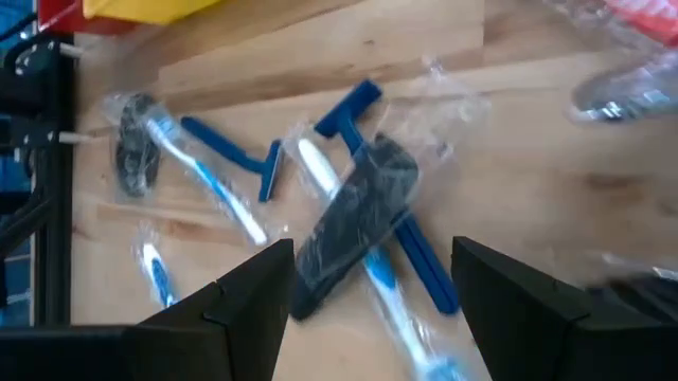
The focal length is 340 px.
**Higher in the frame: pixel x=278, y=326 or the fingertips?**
The fingertips.

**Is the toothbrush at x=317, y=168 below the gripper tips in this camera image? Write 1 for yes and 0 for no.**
0.

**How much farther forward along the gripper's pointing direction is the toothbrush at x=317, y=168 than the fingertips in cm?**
Roughly 9.2 centimetres.

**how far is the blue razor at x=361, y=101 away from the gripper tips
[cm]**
Roughly 9.3 centimetres.

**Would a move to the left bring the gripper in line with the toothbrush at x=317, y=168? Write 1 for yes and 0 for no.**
1

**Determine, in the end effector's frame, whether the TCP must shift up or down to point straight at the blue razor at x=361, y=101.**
Up.

